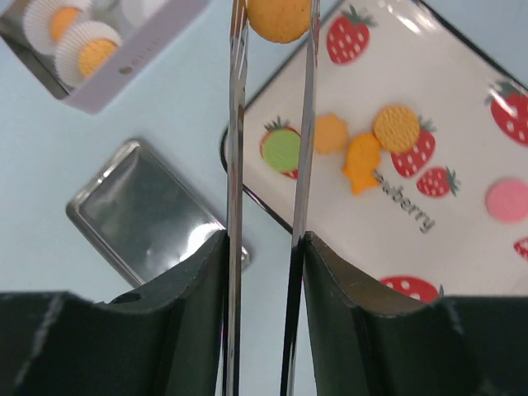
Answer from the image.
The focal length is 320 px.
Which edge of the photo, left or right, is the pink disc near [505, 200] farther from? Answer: left
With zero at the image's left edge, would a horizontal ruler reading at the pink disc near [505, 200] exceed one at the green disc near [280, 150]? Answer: yes
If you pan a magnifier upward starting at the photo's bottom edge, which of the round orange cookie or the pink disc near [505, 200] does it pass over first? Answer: the pink disc
